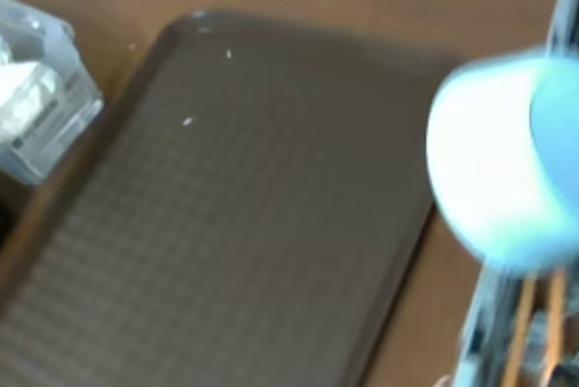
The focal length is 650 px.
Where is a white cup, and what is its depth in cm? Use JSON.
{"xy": [540, 143], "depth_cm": 29.5}
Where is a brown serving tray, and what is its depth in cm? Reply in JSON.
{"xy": [169, 358], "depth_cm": 46.9}
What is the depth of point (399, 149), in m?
0.50
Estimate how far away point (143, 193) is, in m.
0.55
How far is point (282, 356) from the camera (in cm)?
44.5
